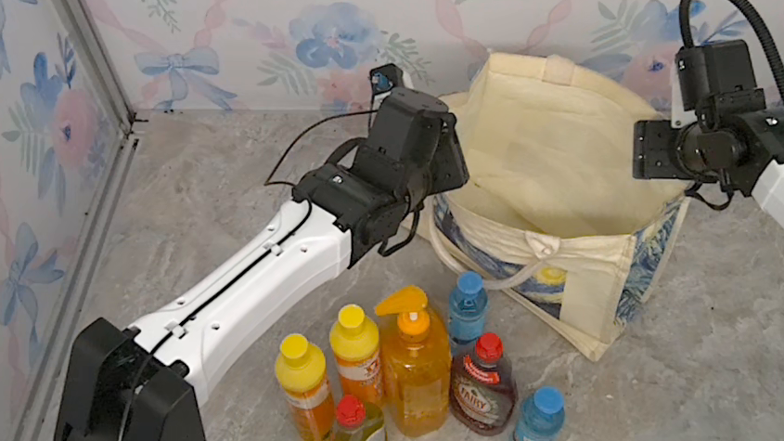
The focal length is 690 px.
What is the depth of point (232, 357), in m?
0.50
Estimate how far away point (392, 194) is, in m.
0.63
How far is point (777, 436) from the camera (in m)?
0.88
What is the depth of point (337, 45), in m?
1.17
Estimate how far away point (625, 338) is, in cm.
97.1
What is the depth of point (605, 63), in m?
1.18
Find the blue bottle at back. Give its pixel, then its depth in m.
(468, 308), 0.859 m
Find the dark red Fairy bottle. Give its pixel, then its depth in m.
(483, 394), 0.803 m
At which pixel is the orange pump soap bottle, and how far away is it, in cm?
(417, 354), 79.1 cm
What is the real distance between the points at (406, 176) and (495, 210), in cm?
48.2
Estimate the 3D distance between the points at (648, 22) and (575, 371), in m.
0.58
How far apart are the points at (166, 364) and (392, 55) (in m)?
0.82
